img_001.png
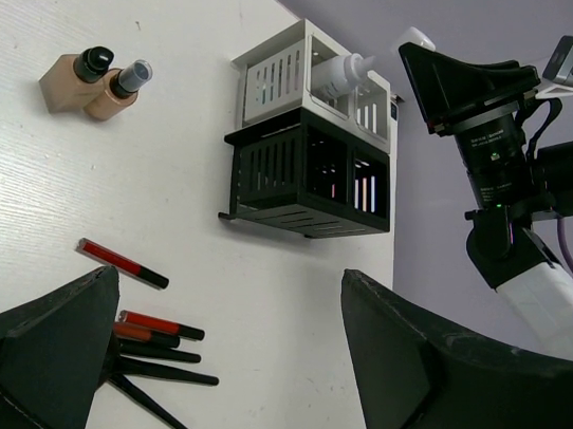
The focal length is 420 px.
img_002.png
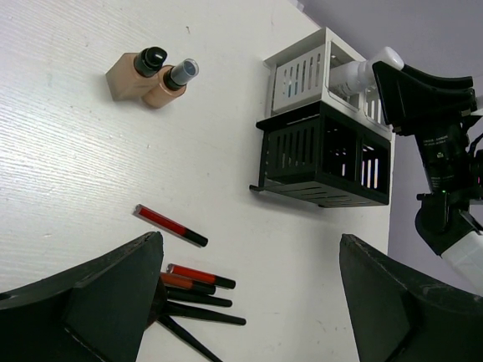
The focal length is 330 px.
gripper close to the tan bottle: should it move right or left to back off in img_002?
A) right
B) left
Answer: A
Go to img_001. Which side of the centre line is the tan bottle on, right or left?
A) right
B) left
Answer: B
